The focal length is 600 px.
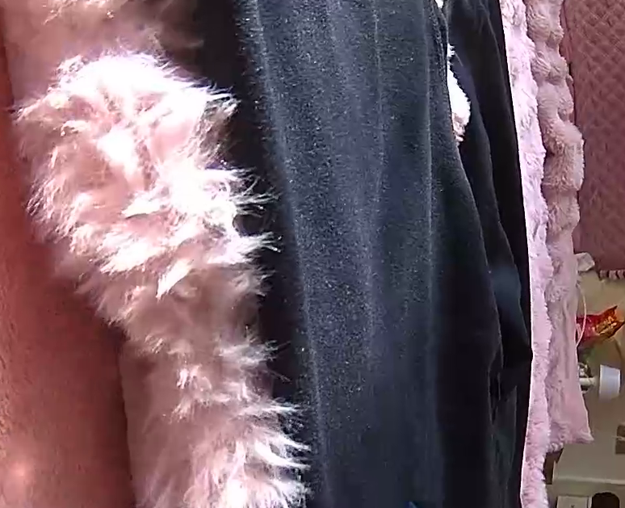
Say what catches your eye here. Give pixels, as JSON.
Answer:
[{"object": "dark pants", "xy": [370, 216]}]

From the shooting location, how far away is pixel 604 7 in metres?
1.754

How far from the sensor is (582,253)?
1974 mm

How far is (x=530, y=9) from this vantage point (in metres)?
0.803

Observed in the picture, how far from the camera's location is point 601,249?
6.426ft

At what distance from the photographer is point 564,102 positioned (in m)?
0.856

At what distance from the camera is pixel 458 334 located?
0.252 meters

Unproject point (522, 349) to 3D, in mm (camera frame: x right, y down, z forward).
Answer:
(121, 52, 329)

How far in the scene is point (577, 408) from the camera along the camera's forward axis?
1047 millimetres

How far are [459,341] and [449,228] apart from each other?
0.050m

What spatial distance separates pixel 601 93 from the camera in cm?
182.9

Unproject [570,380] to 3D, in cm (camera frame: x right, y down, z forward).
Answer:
(51.0, 23.7, 109.5)
